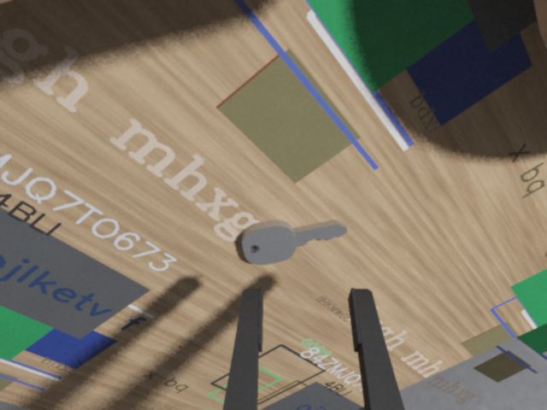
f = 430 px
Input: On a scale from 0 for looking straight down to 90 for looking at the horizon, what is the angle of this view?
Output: About 41°
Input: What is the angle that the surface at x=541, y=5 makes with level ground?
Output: About 79°
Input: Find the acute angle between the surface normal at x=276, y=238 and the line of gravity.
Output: About 0°
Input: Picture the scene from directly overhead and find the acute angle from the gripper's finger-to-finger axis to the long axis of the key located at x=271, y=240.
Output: About 8°
